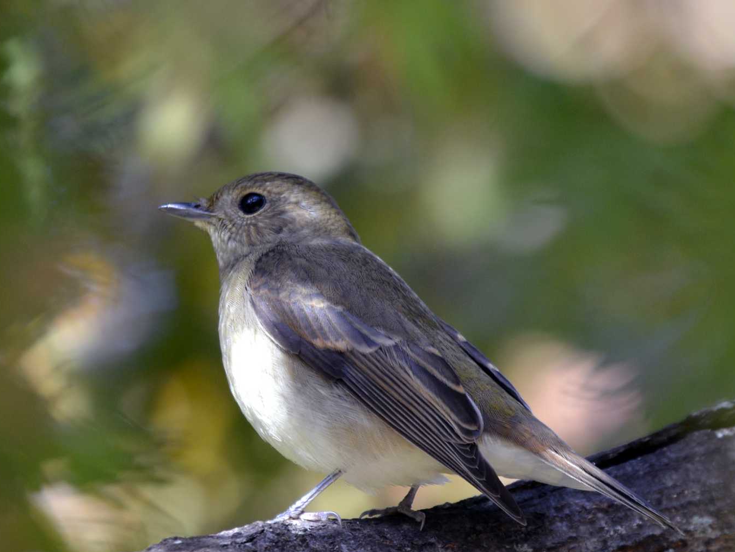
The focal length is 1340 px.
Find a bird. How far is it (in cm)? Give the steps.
Location: (364, 359)
Opposite edges: (167, 204), (676, 529)
Apparent size = √((676 − 167)² + (529 − 204)²) = 604 px
Real size ≈ 12.5 cm
Depth = focal length × real size / apparent size = 1340 × 12.5 / 604 = 27.7 cm
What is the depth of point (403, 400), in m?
0.268
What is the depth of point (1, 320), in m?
0.124
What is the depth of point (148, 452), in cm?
12.9
